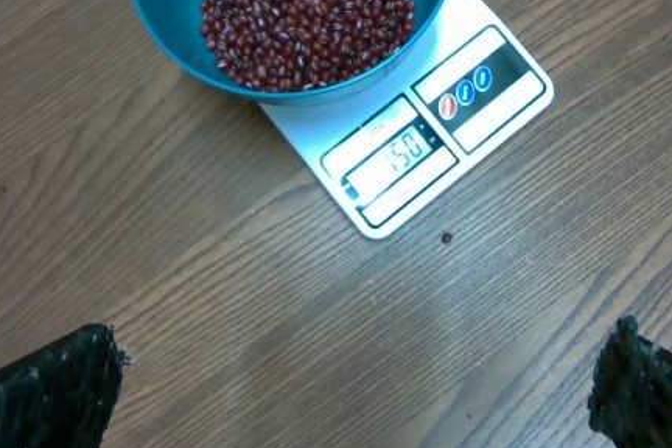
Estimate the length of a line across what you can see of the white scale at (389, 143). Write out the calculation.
True size ≈ 15.0 cm
Edge pixels: (318, 176), (505, 26)
Size in the image = √((505 - 318)² + (176 - 26)²) = 240 px
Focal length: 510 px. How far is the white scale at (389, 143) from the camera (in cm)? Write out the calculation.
Depth = focal length · true size / size in the image = 510 · 15.0 / 240 = 31.9 cm
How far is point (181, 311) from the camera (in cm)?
31.4
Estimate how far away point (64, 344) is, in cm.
8.1
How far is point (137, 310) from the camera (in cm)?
31.6
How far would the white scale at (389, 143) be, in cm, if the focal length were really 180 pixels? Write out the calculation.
Depth = focal length · true size / size in the image = 180 · 15.0 / 240 = 11.2 cm
